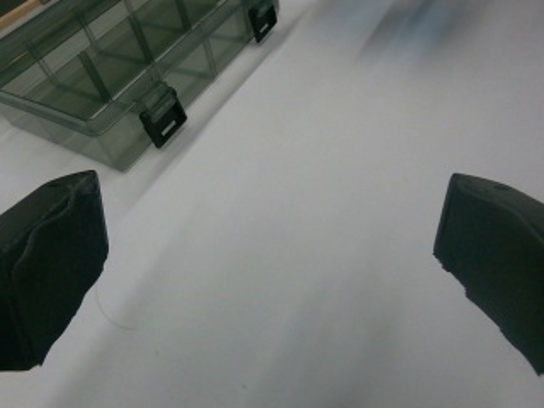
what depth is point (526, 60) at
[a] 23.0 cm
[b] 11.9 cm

a

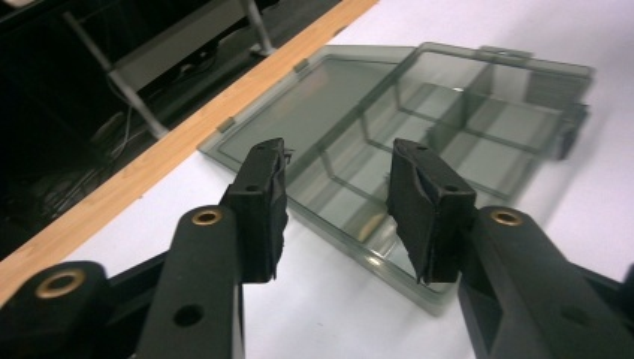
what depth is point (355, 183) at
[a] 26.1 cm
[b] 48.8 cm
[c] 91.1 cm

a

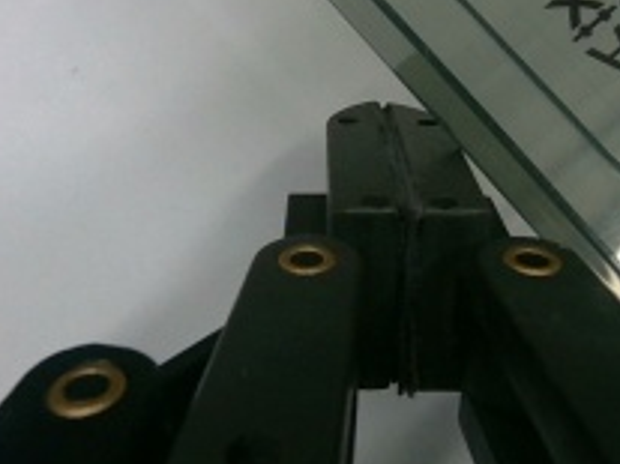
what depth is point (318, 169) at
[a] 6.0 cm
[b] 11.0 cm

b

